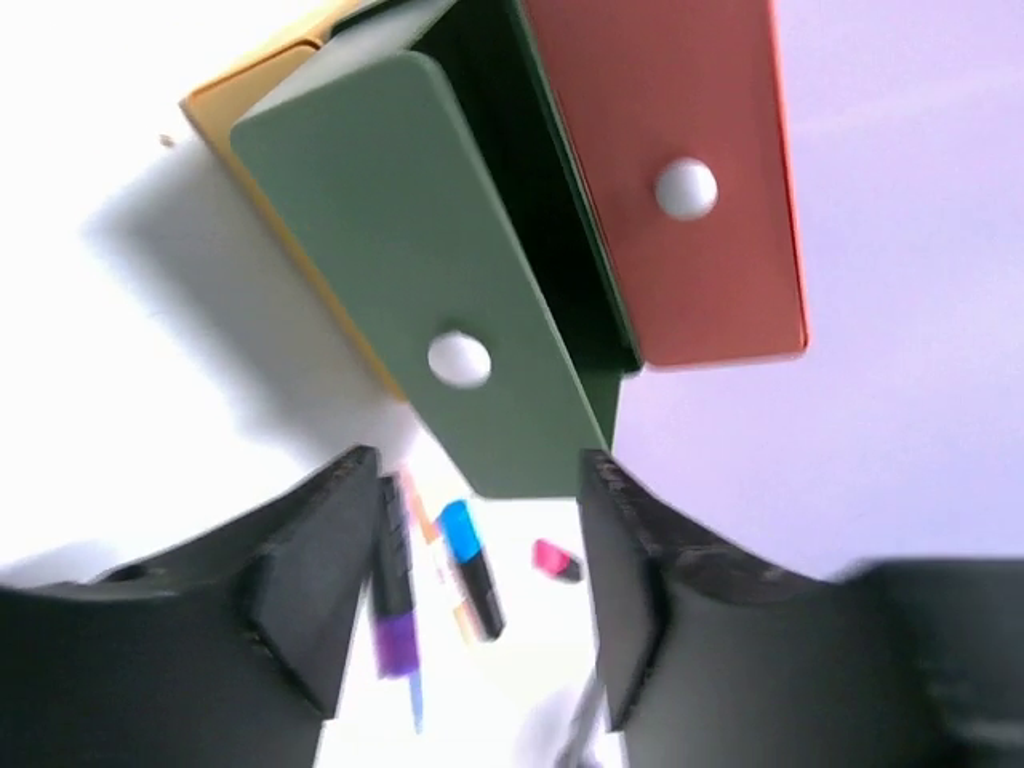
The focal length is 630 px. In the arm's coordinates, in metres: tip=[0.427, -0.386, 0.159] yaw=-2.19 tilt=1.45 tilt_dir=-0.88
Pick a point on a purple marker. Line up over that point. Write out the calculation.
Purple marker: pixel (392, 564)
Going straight down, the gripper lands at: (86, 509)
Error right in the picture ≈ 0.159 m
Error up in the picture ≈ 0.001 m
Picture right, in the arm's axes = (cos(yaw), sin(yaw)) = (cos(-2.19), sin(-2.19)) = (-0.580, -0.814)
Picture up, in the arm's axes = (-sin(yaw), cos(yaw)) = (0.814, -0.580)
Move = error right * picture right + error up * picture up = 0.159 * (-0.580, -0.814) + 0.001 * (0.814, -0.580) = (-0.091, -0.130) m
Target = tip + move = (0.427, -0.386) + (-0.091, -0.130) = (0.336, -0.516) m
Length of the move = sqrt((-0.091)^2 + (-0.130)^2) = 0.159 m
Already lined up (within 0.02 m)? 0.159 >= 0.02, so no
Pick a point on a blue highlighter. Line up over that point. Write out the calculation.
Blue highlighter: pixel (456, 524)
Going straight down, the gripper lands at: (86, 509)
Error right in the picture ≈ 0.226 m
Error up in the picture ≈ 0.035 m (measured parallel to the ground, though from here the point appears below the landing spot)
Picture right, in the arm's axes = (cos(yaw), sin(yaw)) = (cos(-2.19), sin(-2.19)) = (-0.580, -0.814)
Picture up, in the arm's axes = (-sin(yaw), cos(yaw)) = (0.814, -0.580)
Move = error right * picture right + error up * picture up = 0.226 * (-0.580, -0.814) + 0.035 * (0.814, -0.580) = (-0.103, -0.204) m
Target = tip + move = (0.427, -0.386) + (-0.103, -0.204) = (0.324, -0.590) m
Length of the move = sqrt((-0.103)^2 + (-0.204)^2) = 0.229 m
Already lined up (within 0.02 m)? 0.229 >= 0.02, so no
